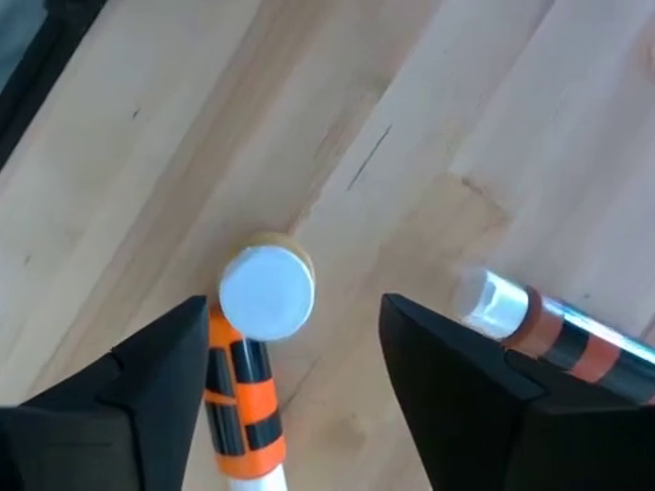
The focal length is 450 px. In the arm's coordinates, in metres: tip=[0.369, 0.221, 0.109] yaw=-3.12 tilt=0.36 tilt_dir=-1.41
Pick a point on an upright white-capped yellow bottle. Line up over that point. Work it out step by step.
Upright white-capped yellow bottle: at (265, 289)
Where the gripper would land: (302, 307)
Error right in the image ≈ -0.011 m
Error up in the image ≈ 0.005 m
Image right, in the arm's axes = (cos(yaw), sin(yaw)) = (cos(-3.12), sin(-3.12)) = (-1.000, -0.022)
Image up, in the arm's axes = (-sin(yaw), cos(yaw)) = (0.022, -1.000)
Move = error right × image right + error up × image up = -0.011 × (-1.000, -0.022) + 0.005 × (0.022, -1.000) = (0.011, -0.005) m
New position = tip + move = (0.369, 0.221) + (0.011, -0.005) = (0.380, 0.216) m
Distance to move = √(0.011² + (-0.005)²) = 0.012 m
Lined up to begin with (within 0.02 m)? 0.012 < 0.02, so yes
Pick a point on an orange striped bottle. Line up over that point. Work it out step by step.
Orange striped bottle: at (242, 411)
Where the gripper would land: (302, 307)
Error right in the image ≈ -0.024 m
Error up in the image ≈ -0.055 m
Image right, in the arm's axes = (cos(yaw), sin(yaw)) = (cos(-3.12), sin(-3.12)) = (-1.000, -0.022)
Image up, in the arm's axes = (-sin(yaw), cos(yaw)) = (0.022, -1.000)
Move = error right × image right + error up × image up = -0.024 × (-1.000, -0.022) + (-0.055) × (0.022, -1.000) = (0.023, 0.056) m
New position = tip + move = (0.369, 0.221) + (0.023, 0.056) = (0.392, 0.277) m
Distance to move = √(0.023² + 0.056²) = 0.061 m
Lined up to begin with (within 0.02 m)? 0.061 ≥ 0.02, so no
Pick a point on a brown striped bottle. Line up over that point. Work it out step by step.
Brown striped bottle: at (557, 336)
Where the gripper would land: (302, 307)
Error right in the image ≈ 0.115 m
Error up in the image ≈ -0.023 m
Image right, in the arm's axes = (cos(yaw), sin(yaw)) = (cos(-3.12), sin(-3.12)) = (-1.000, -0.022)
Image up, in the arm's axes = (-sin(yaw), cos(yaw)) = (0.022, -1.000)
Move = error right × image right + error up × image up = 0.115 × (-1.000, -0.022) + (-0.023) × (0.022, -1.000) = (-0.116, 0.020) m
New position = tip + move = (0.369, 0.221) + (-0.116, 0.020) = (0.253, 0.241) m
Distance to move = √((-0.116)² + 0.020²) = 0.118 m
Lined up to begin with (within 0.02 m)? 0.118 ≥ 0.02, so no
